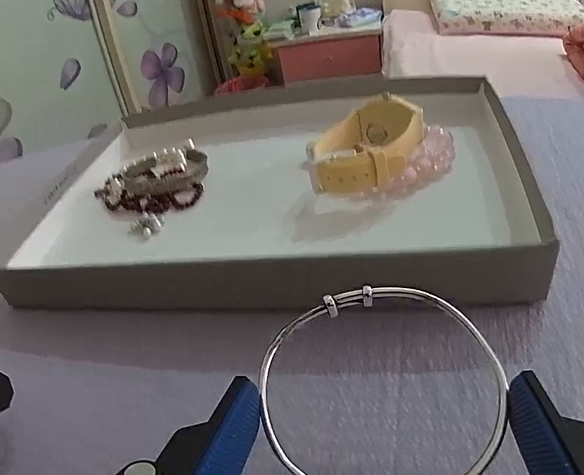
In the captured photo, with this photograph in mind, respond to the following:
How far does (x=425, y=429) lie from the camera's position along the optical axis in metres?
0.146

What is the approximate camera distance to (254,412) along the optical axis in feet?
0.371

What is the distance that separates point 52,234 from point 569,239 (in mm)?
346

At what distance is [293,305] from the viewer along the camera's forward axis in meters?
0.202

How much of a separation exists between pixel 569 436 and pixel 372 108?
0.240 meters

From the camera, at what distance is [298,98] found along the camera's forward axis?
13.95 inches

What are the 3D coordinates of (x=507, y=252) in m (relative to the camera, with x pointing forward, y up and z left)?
(0.158, -0.005, -0.082)

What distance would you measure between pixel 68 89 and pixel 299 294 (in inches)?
53.13

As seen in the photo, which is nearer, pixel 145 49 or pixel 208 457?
pixel 208 457

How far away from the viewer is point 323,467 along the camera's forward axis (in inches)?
5.68

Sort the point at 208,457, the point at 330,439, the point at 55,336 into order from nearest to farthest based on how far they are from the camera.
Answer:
1. the point at 208,457
2. the point at 330,439
3. the point at 55,336

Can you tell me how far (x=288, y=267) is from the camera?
18.5 centimetres

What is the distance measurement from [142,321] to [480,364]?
166 mm

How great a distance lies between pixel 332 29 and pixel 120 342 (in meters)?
1.836

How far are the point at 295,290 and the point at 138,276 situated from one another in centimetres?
7.8

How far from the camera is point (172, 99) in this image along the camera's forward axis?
183.5 cm

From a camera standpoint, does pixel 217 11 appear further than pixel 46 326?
Yes

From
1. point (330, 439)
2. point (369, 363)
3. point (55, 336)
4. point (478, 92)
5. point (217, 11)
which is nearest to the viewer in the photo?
point (330, 439)

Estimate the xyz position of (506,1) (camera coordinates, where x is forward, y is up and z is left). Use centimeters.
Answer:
(150.6, 99.6, -82.0)

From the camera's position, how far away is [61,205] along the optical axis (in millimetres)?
323

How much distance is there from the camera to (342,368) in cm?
17.6

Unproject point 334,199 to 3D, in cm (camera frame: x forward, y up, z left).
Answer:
(26.8, 2.3, -2.5)

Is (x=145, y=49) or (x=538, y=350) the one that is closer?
(x=538, y=350)
